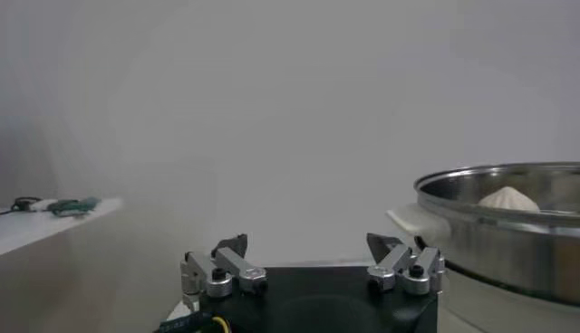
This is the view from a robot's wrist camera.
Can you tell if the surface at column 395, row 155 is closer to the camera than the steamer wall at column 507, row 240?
nope

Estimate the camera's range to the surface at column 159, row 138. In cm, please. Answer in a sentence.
Along the camera's viewing axis, the surface at column 159, row 138 is 66.6 centimetres out.

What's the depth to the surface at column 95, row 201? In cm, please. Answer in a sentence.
The surface at column 95, row 201 lies at roughly 57.5 centimetres from the camera.

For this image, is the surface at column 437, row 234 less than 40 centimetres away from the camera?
yep

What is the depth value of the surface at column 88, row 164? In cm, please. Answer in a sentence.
The surface at column 88, row 164 appears at a camera distance of 68.2 centimetres.

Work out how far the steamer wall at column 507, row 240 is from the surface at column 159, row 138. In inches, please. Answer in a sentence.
The straight-line distance between the steamer wall at column 507, row 240 and the surface at column 159, row 138 is 25.6 inches.

